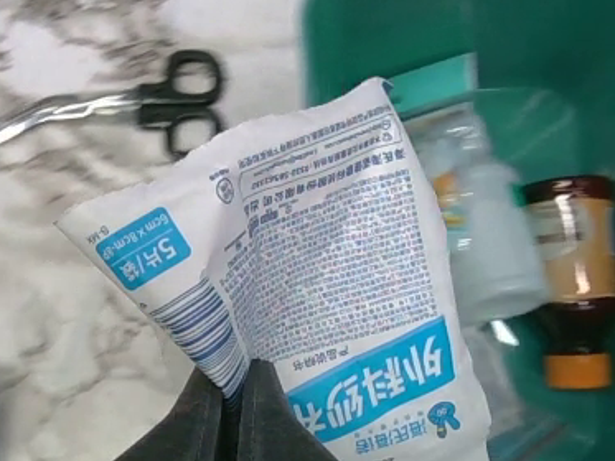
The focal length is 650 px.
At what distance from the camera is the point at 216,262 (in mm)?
125

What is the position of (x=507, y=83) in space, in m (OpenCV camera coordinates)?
(0.106, -0.078, 0.359)

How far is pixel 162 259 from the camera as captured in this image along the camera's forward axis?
0.393 ft

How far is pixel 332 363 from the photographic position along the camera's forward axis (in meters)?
0.14

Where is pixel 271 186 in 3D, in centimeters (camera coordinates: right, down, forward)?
(-0.8, -0.9, 13.8)

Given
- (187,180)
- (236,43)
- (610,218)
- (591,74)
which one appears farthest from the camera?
(236,43)

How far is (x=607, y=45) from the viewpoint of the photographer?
0.31 meters

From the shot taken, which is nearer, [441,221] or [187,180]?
[187,180]

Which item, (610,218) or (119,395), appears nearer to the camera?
(610,218)

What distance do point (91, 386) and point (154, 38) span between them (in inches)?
7.68

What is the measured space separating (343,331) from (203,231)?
40mm

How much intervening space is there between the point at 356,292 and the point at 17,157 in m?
0.28

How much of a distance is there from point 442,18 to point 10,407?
0.948 feet

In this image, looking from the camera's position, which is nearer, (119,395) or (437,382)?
(437,382)

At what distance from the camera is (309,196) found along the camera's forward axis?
0.466ft

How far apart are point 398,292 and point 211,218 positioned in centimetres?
4.6

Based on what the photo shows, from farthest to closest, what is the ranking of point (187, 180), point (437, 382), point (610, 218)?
1. point (610, 218)
2. point (437, 382)
3. point (187, 180)

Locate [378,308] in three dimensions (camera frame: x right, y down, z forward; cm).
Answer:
(1.6, 1.7, 14.4)

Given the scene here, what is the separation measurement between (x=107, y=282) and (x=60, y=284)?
26 millimetres

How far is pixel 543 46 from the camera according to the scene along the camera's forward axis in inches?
12.57

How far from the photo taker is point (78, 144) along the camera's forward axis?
1.168 ft

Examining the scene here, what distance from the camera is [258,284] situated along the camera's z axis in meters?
0.14

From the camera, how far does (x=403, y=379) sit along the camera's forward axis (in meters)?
0.14
